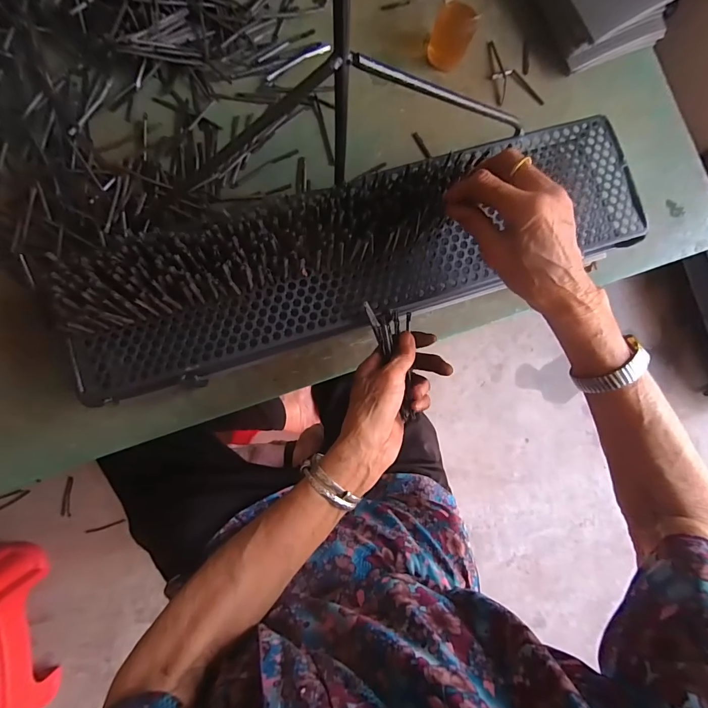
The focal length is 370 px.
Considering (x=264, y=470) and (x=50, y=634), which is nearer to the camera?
(x=264, y=470)

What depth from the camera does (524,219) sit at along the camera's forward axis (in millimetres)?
275

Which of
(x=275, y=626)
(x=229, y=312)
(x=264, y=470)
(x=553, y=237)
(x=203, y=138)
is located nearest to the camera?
(x=553, y=237)

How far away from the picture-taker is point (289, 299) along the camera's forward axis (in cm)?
37.3

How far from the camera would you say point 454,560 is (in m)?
0.401

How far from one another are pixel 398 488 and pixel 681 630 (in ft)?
0.925

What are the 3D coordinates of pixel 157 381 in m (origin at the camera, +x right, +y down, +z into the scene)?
(-0.188, 0.026, 0.356)

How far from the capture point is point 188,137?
0.460 meters

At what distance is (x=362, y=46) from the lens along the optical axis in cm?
49.5

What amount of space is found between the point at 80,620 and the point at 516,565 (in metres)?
1.179

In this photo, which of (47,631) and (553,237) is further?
(47,631)

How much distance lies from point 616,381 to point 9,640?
122.6cm

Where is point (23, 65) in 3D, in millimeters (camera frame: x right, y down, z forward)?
(-388, -339, 438)

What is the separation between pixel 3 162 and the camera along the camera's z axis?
17.19 inches

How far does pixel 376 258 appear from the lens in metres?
0.384

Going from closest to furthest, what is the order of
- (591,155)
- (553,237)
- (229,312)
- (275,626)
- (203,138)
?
(553,237)
(275,626)
(229,312)
(591,155)
(203,138)

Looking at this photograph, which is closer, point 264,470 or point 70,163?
point 70,163

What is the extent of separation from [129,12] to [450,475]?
1095mm

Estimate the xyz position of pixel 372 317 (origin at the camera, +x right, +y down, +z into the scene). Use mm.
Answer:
(18, -36, 366)

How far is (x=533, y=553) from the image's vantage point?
1.067 meters

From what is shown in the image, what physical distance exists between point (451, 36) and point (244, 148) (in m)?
0.298

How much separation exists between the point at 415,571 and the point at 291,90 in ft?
1.920

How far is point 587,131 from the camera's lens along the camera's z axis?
16.21 inches
